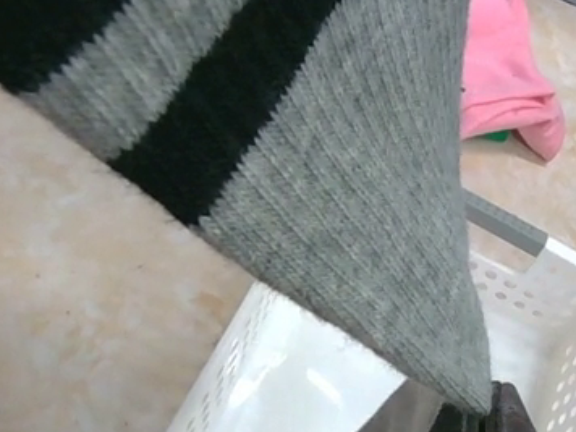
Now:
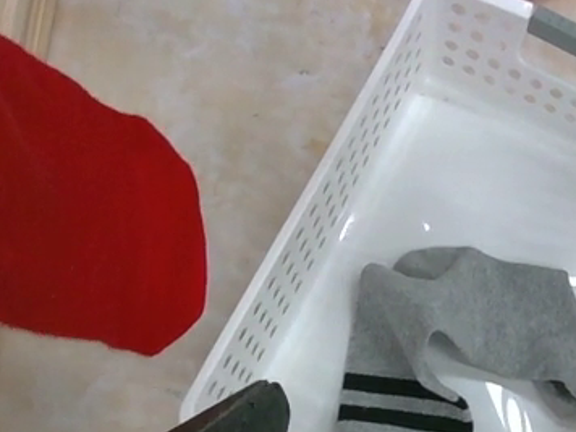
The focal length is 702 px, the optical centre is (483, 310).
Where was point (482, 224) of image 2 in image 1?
[381, 379]
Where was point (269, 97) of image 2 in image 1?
[155, 249]
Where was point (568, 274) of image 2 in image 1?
hidden
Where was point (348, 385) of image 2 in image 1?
out of view
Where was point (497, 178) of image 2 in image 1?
hidden
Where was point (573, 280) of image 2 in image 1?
out of view
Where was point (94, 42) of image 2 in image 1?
out of view
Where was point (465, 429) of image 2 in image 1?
out of view
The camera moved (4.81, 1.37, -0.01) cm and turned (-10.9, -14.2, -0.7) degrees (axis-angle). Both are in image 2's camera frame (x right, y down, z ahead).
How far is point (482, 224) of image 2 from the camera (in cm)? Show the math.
Match in image 1: (381, 379)
Lens distortion: small
Corrected for the turn = (381, 379) rotated by (10.9, 14.2, 0.7) degrees = (556, 244)
Shift in x = 556 − 482 = 74 px
Pixels from centre = 556 − 483 = 73 px
Depth = (focal length × move right − pixels from centre × move ahead) / shift = (702 × 4.81 − 73 × (-0.01)) / 74 = (3376.62 − (-0.73)) / 74 = 3377.35 / 74 = 45.6 cm
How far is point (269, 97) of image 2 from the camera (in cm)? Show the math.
Match in image 1: (155, 249)
Lens distortion: small
Corrected for the turn = (155, 249) rotated by (10.9, 14.2, 0.7) degrees = (343, 118)
Shift in x = 343 − 269 = 74 px
Pixels from centre = 343 − 483 = -140 px
Depth = (focal length × move right − pixels from centre × move ahead) / shift = (702 × 4.81 − (-140) × (-0.01)) / 74 = (3376.62 − 1.4) / 74 = 3375.22 / 74 = 45.6 cm
